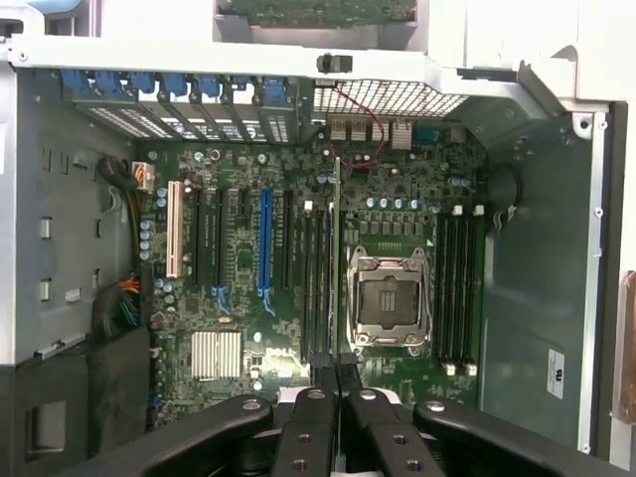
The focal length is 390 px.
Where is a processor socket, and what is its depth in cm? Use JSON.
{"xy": [388, 305], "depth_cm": 36.6}
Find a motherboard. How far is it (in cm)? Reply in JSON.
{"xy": [283, 253], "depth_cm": 35.4}
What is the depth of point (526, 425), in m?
0.293
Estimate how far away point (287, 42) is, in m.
0.373
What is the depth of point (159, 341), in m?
0.361
